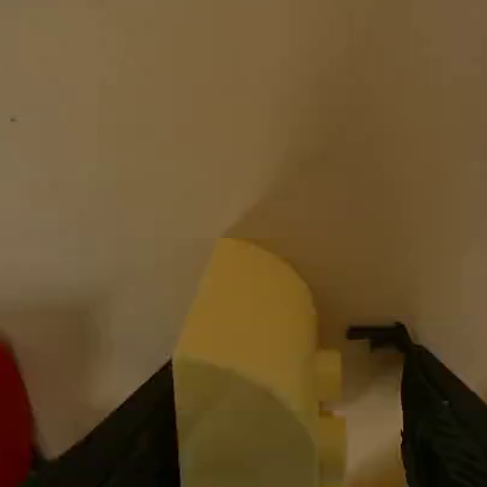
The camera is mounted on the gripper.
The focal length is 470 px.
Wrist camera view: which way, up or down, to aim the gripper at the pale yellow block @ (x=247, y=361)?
up

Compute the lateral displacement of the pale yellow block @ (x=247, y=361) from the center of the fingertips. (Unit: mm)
left 7

